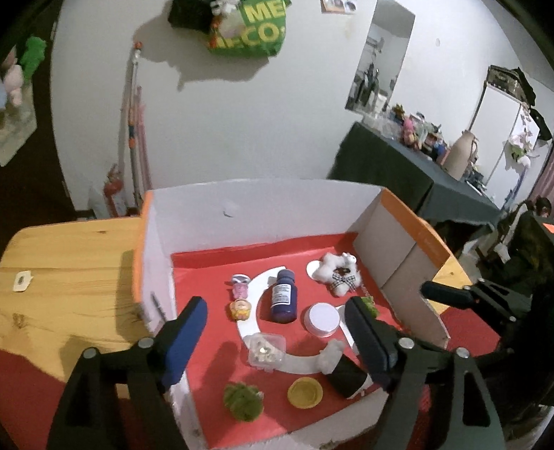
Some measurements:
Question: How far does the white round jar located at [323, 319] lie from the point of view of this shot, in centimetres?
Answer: 21.0 cm

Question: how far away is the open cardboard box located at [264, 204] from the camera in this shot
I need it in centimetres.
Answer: 22.5 cm

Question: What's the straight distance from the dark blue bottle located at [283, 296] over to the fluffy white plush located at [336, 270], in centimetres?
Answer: 9.5 cm

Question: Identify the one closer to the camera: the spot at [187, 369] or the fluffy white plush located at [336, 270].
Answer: The spot at [187, 369]

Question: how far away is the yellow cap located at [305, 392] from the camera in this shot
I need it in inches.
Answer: 5.8 in

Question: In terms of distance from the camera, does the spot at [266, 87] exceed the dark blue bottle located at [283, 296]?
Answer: Yes

